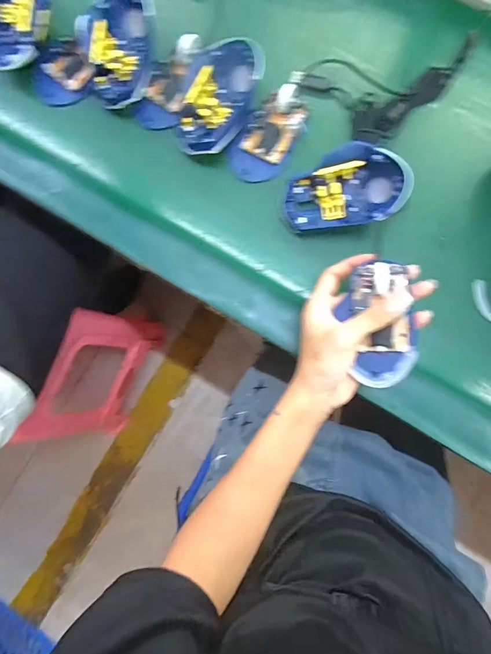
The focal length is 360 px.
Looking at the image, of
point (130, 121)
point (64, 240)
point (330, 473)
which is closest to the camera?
point (130, 121)

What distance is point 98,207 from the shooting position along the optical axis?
1.367 feet

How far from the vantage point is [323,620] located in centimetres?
31.2

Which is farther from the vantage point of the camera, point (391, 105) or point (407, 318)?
point (391, 105)

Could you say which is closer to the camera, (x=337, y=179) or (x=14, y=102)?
(x=337, y=179)

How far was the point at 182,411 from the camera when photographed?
1.106 m

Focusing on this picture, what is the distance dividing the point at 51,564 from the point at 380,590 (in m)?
1.081

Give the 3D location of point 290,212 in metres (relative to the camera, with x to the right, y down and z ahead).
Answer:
(0.048, -0.121, 0.383)

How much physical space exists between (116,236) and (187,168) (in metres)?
0.111

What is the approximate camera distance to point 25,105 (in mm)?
438

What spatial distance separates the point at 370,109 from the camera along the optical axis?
388 millimetres

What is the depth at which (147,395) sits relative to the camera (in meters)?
1.108

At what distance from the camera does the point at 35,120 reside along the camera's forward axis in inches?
17.06

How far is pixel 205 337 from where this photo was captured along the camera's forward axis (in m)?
1.106

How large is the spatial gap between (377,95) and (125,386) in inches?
34.55

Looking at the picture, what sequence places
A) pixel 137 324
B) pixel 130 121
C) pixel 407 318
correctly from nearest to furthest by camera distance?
pixel 407 318
pixel 130 121
pixel 137 324

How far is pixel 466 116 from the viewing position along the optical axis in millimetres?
398

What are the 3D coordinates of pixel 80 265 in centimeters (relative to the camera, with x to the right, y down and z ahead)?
(-27.9, -10.4, 61.3)

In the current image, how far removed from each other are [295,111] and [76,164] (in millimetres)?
257

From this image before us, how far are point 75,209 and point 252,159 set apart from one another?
210 millimetres

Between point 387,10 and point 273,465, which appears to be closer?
point 273,465

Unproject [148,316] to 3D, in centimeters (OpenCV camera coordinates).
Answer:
(-29.4, -3.1, 109.9)

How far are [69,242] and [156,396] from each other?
0.634m
